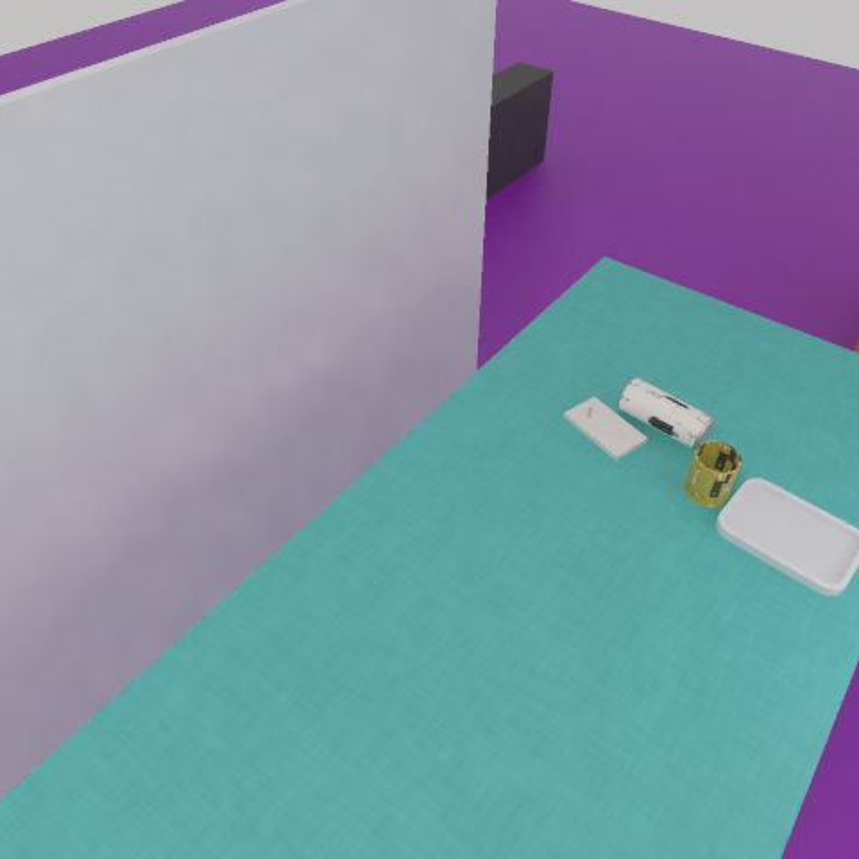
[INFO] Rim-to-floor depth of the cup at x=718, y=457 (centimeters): 6.0
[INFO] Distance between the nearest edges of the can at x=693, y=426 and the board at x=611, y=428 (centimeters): 1.0
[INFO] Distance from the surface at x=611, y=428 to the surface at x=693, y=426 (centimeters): 11.6
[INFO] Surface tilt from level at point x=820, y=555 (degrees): 0
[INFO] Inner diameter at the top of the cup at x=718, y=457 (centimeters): 5.5
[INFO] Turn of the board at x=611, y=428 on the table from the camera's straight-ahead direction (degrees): 35
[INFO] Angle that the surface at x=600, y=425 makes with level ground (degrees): 3
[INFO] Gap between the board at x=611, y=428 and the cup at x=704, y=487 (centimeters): 8.4
